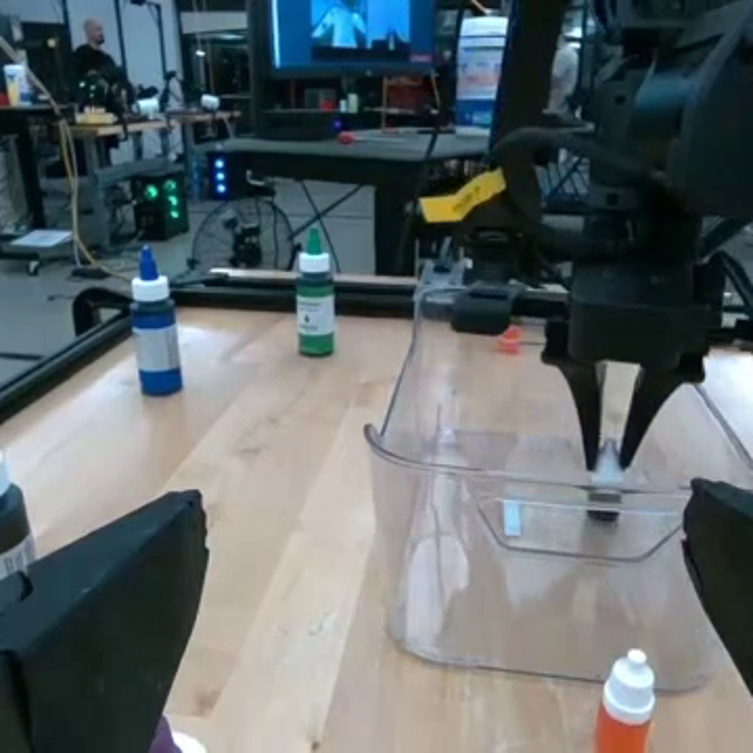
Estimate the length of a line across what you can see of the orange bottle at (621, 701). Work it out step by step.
Actual size ~ 1.7 cm
Edges: (604, 699), (653, 706)
Size in pixels = sqrt((653 - 604)**2 + (706 - 699)**2) = 49 px
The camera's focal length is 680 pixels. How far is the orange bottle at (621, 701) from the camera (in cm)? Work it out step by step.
Depth = focal length * actual size / size in pixels = 680 * 1.7 / 49 = 23.6 cm
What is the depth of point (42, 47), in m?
3.634
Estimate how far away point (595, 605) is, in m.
0.279
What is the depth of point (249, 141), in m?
1.235
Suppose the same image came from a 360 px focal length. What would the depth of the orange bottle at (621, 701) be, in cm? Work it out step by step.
Depth = focal length * actual size / size in pixels = 360 * 1.7 / 49 = 12.5 cm
